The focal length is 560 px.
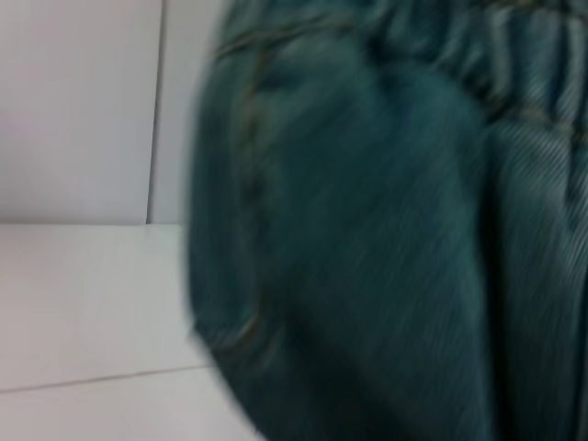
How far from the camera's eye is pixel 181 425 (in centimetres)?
33.7

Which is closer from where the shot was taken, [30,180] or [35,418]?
[35,418]

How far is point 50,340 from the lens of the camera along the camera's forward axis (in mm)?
441

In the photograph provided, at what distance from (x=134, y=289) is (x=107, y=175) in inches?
15.49

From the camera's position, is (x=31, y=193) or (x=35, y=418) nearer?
(x=35, y=418)

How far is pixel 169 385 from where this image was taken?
1.272 ft

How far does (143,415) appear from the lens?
0.34m

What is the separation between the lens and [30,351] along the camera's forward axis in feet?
1.36

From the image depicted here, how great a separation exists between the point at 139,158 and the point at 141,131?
1.78 inches

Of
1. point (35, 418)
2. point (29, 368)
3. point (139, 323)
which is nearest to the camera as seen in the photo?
point (35, 418)

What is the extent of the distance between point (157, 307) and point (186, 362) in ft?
0.43

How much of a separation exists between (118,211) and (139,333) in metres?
0.52

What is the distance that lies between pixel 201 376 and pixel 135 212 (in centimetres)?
60.9

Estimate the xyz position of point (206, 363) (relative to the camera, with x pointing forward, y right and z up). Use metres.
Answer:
(0.429, -0.063, -0.107)

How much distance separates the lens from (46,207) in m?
0.89

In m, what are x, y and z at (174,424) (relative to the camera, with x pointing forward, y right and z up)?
(0.338, -0.068, -0.121)

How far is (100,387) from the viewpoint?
1.230 feet

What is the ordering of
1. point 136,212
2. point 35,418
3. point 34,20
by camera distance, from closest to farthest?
point 35,418 < point 34,20 < point 136,212

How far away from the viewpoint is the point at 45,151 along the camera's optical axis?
87.7cm

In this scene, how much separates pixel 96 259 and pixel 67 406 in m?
0.38

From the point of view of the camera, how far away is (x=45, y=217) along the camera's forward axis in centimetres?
89.2

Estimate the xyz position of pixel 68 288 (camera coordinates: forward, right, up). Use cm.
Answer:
(57.7, -22.5, -6.6)
